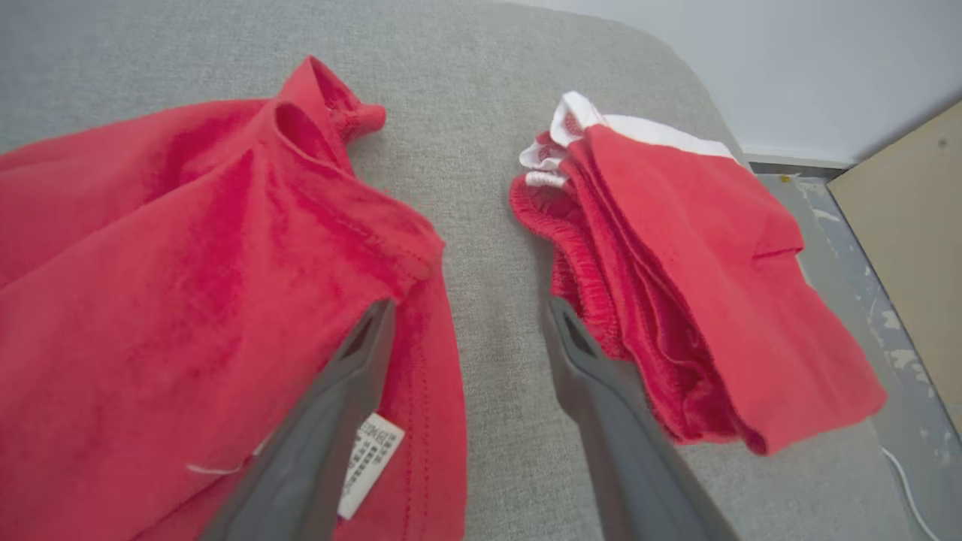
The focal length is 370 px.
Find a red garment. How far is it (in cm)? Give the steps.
Location: (673, 234)
Edge pixels: (555, 113), (819, 432)
Size in pixels = sqrt((819 - 555)^2 + (432 - 113)^2) = 414 px
True size ≈ 15.8 cm
Distance from the camera = focal length * true size / size in pixels = 370 * 15.8 / 414 = 14.1 cm
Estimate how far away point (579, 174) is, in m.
0.150
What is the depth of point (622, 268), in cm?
14.2
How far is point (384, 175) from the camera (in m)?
0.171
